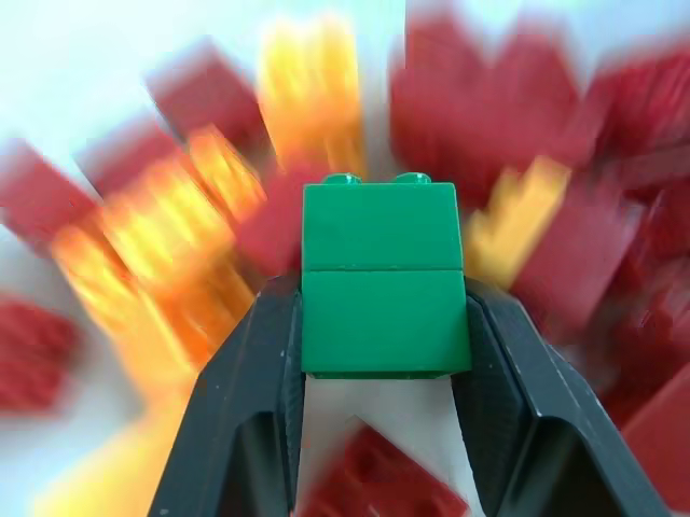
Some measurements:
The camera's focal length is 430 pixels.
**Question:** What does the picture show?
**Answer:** A dark two-fingered gripper holds two stacked green toy bricks above a blurry scatter of red and yellow-orange bricks on a pale surface.

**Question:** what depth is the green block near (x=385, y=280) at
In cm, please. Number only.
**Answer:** 8.1

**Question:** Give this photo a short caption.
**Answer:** Gripper holding green toy bricks

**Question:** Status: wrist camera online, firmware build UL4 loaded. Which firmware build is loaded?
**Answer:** UL4

